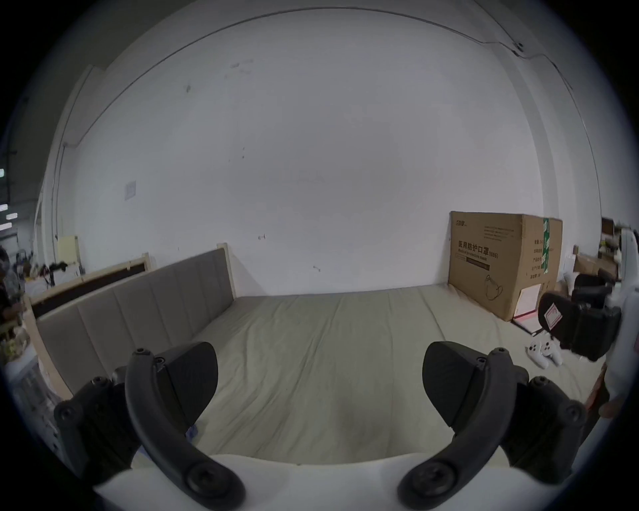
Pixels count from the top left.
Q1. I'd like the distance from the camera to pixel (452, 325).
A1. 650 mm

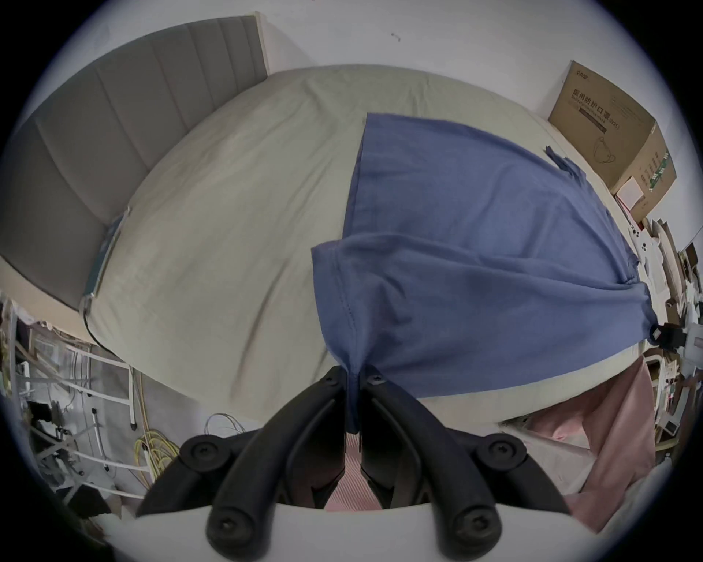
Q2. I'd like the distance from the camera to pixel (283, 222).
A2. 175 mm

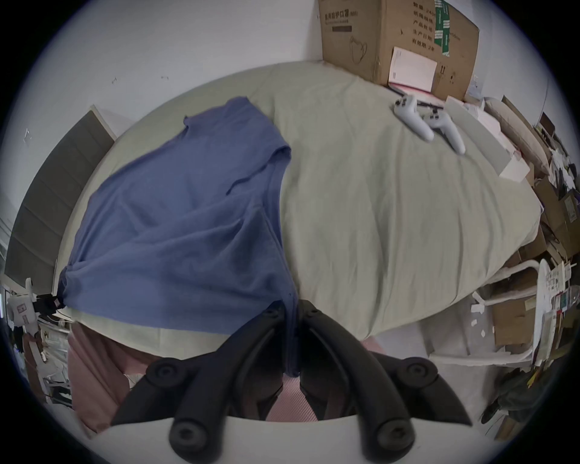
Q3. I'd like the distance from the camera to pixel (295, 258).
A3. 148 mm

